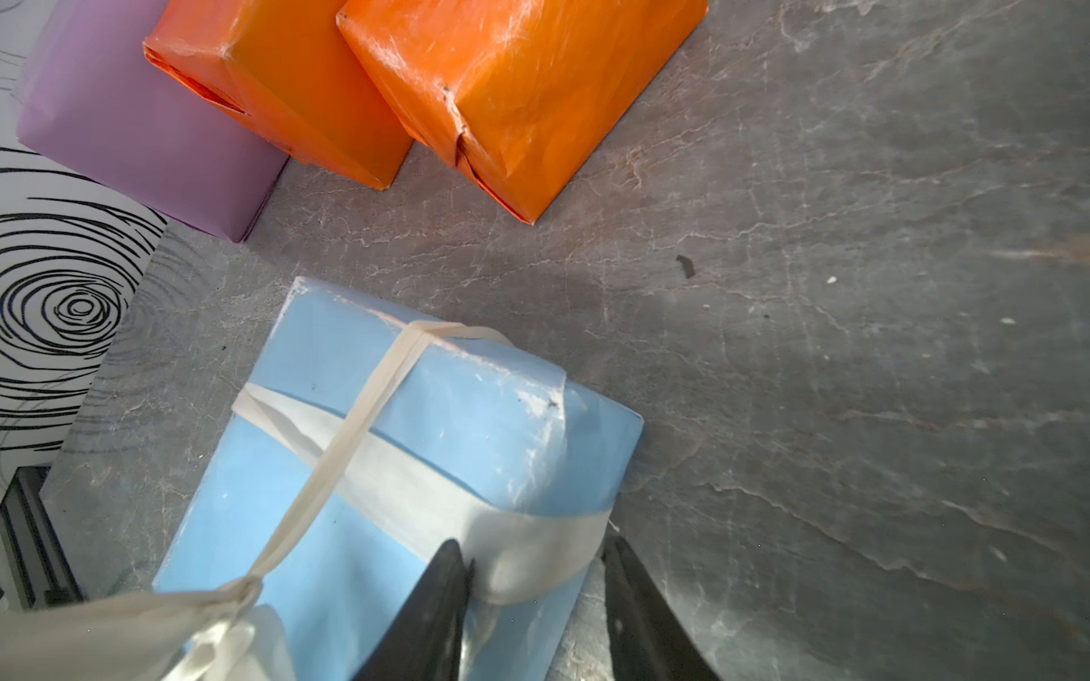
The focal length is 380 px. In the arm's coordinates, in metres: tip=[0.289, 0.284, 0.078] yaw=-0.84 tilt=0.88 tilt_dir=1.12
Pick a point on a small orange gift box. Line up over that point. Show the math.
Small orange gift box: at (263, 55)
Spot straight below the gripper: (535, 556)
Gap right in the picture ~ -0.140 m
Gap up in the picture ~ 0.208 m
Picture right, in the arm's axes = (cos(yaw), sin(yaw)) = (cos(-0.84), sin(-0.84)) = (0.667, -0.745)
Picture up, in the arm's axes = (-sin(yaw), cos(yaw)) = (0.745, 0.667)
Move = gap right * picture right + gap up * picture up = -0.140 * (0.667, -0.745) + 0.208 * (0.745, 0.667) = (0.062, 0.243) m
New position = tip + move = (0.289, 0.284) + (0.062, 0.243) = (0.351, 0.527) m
Distance to move = sqrt(0.062**2 + 0.243**2) = 0.251 m
Lined up already (within 0.02 m)? 0.251 >= 0.02, so no
